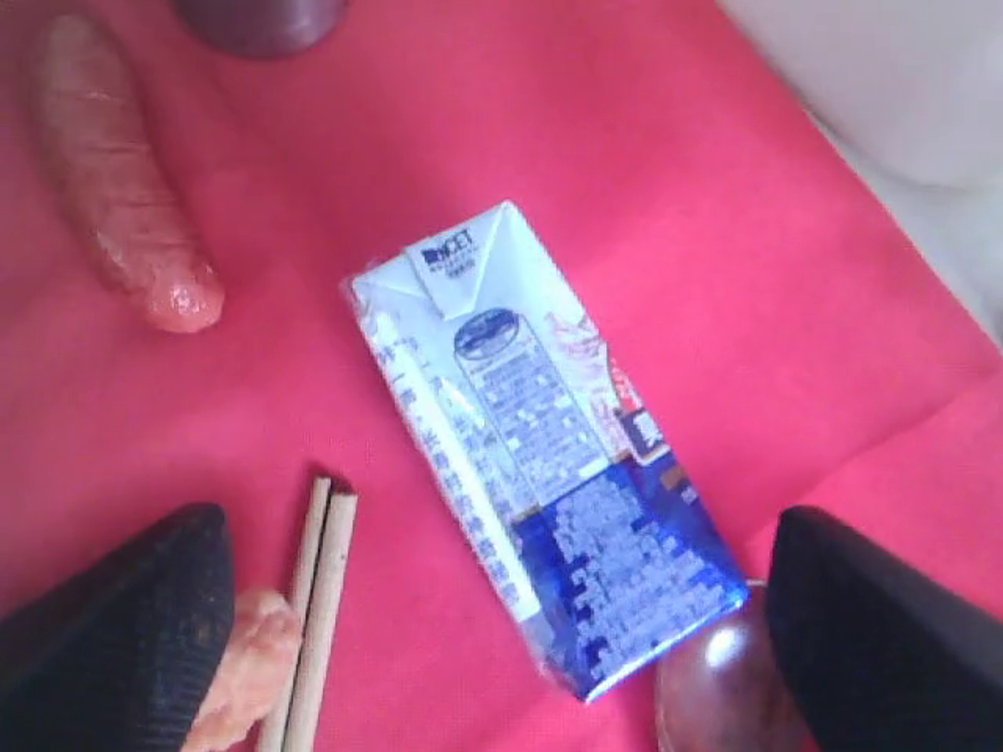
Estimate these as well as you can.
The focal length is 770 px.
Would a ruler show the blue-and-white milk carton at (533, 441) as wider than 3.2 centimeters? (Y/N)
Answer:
Y
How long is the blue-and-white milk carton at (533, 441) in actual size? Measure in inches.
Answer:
~4.1 inches
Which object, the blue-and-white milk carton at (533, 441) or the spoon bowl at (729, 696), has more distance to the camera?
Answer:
The spoon bowl
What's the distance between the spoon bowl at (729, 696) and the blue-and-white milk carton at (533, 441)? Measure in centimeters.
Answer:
~8.7 centimeters
